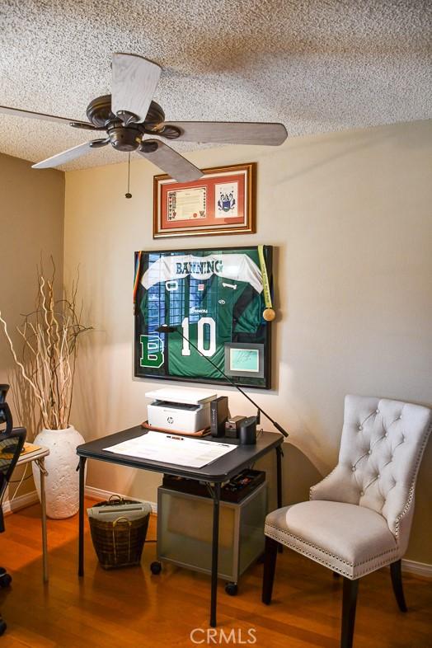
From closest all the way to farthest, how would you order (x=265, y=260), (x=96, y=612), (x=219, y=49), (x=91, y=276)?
(x=219, y=49) → (x=96, y=612) → (x=265, y=260) → (x=91, y=276)

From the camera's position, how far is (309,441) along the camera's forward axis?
3.03m

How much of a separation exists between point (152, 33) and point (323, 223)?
1.47 metres

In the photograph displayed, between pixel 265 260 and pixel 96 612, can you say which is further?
pixel 265 260

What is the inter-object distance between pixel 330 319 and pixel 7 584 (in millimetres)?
2235

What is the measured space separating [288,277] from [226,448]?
3.57 ft

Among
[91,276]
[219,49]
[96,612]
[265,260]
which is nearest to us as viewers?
[219,49]

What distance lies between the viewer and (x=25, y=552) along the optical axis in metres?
2.97

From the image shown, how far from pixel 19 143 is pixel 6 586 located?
8.40ft

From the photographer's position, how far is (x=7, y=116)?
275 centimetres

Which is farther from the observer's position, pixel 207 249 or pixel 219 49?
pixel 207 249

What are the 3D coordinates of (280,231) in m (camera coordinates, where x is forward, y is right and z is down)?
(3.09, 0.39, -0.56)

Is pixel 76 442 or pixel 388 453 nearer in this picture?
pixel 388 453

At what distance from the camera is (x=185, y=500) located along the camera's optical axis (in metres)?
2.79

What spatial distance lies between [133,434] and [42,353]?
45.0 inches

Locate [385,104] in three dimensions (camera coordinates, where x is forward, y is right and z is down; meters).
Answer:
(2.50, 0.83, -1.08)

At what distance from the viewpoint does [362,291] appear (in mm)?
2859

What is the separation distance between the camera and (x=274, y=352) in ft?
10.2

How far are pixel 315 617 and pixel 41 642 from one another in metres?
1.24

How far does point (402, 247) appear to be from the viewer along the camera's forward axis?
2.76 m

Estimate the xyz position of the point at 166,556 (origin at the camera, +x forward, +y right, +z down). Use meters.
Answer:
(2.82, -0.27, 1.29)

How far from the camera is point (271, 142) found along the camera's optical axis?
79.7 inches

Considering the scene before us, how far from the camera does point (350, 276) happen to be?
289cm
